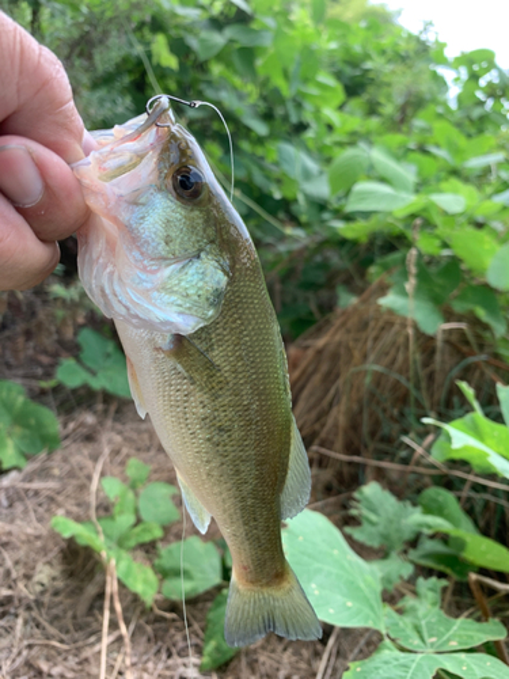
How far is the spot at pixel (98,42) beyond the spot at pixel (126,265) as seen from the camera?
11.9 in

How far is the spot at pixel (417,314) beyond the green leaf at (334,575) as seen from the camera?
7.6 in

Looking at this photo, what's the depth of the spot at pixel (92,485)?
23.3 in

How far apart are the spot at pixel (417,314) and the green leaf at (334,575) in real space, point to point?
12.2 in

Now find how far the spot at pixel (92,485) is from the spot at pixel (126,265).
14.7 in

